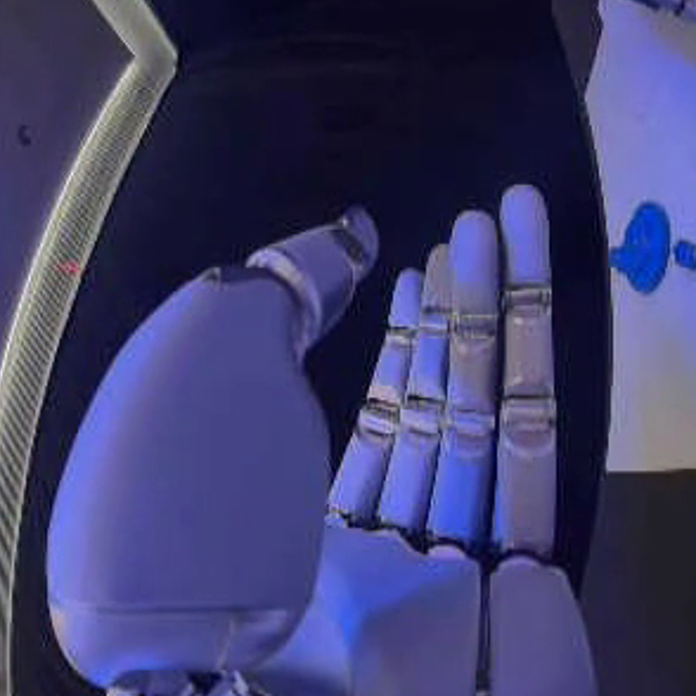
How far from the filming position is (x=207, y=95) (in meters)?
1.27

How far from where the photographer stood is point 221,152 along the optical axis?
3.555 feet

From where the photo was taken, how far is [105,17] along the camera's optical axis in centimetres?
106.7

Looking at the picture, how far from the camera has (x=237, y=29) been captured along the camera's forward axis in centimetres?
132.3

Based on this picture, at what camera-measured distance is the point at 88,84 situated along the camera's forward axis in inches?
45.09

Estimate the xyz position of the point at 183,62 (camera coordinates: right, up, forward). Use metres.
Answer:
(-1.013, 1.481, 1.555)

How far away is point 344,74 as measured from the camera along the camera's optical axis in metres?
0.94

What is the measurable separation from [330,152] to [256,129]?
369mm

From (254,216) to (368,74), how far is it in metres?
0.53

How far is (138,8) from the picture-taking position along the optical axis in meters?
1.22

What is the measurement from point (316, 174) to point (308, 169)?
0.04 meters

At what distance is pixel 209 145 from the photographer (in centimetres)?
112.9

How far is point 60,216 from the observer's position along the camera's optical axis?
1174 mm

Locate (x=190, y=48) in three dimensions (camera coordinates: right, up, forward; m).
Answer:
(-0.954, 1.538, 1.520)

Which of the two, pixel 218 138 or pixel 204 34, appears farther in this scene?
pixel 204 34

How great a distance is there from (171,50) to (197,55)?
338mm

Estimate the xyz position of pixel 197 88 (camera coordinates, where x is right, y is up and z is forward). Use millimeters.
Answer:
(-756, 1093, 1335)

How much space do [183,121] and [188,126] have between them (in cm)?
8.6

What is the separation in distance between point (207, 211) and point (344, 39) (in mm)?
734
